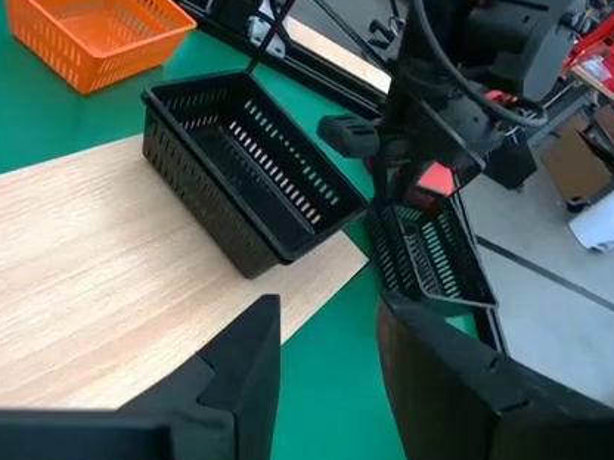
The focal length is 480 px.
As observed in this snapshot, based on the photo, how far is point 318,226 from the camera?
0.406m

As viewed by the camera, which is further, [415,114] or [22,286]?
[415,114]

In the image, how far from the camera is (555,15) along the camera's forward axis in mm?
327

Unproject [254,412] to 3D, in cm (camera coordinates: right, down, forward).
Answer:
(-0.7, 2.6, 6.7)

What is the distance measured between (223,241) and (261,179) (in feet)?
0.297

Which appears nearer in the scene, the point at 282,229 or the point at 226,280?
the point at 226,280

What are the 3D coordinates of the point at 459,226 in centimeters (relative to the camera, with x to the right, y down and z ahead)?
(18.1, -0.4, 57.8)

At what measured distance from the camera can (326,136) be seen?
418 millimetres

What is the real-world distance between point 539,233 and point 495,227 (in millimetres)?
460

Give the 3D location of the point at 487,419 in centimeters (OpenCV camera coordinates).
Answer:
(2.3, 2.4, 6.1)

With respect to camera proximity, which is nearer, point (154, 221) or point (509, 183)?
point (154, 221)

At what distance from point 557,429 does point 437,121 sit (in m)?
0.383

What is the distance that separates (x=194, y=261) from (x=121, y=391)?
104mm

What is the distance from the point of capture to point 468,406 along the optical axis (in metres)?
0.066

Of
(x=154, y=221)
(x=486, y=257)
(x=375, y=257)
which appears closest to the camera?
(x=154, y=221)

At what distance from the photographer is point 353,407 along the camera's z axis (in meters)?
0.380

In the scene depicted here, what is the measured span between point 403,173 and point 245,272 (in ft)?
0.669

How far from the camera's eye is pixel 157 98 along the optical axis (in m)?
0.319

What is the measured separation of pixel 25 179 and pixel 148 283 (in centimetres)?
10.2

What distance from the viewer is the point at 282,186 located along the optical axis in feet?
1.350

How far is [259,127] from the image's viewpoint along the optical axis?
406mm

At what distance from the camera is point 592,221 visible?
3176 millimetres

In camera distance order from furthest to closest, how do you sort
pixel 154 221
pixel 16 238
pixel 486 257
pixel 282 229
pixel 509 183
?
pixel 509 183 > pixel 486 257 > pixel 282 229 > pixel 154 221 > pixel 16 238
